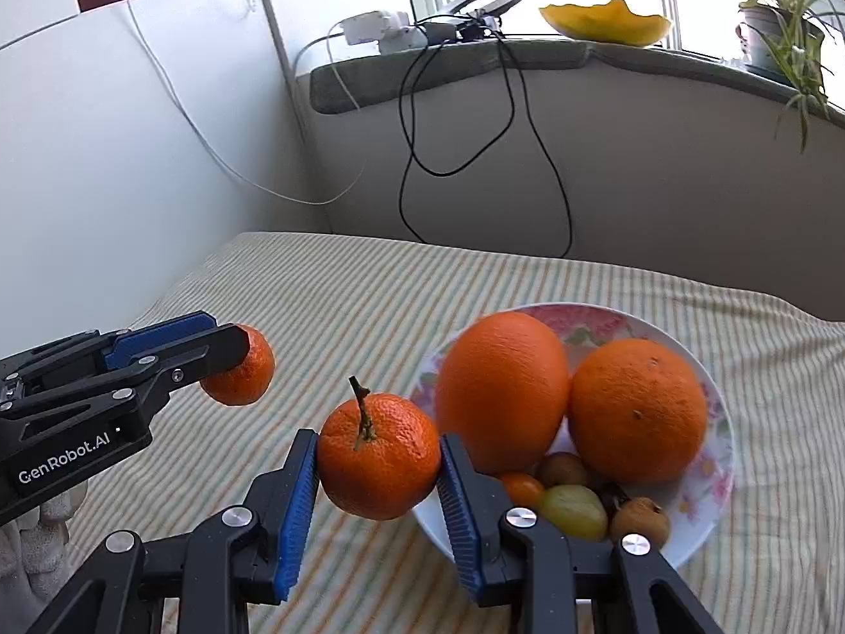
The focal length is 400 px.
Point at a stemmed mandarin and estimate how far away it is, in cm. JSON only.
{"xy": [379, 454], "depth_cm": 9.9}
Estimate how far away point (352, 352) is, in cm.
28.8
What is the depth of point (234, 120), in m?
0.487
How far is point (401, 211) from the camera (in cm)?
60.1
